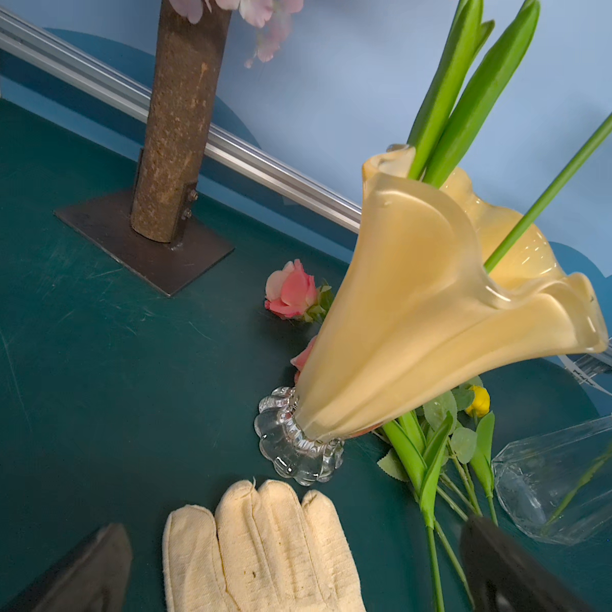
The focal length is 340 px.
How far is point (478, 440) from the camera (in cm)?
39.6
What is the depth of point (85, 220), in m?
0.345
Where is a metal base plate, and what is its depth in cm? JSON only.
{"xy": [168, 266], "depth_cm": 35.9}
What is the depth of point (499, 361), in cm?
17.6
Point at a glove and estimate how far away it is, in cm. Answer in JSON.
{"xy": [266, 559], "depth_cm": 22.7}
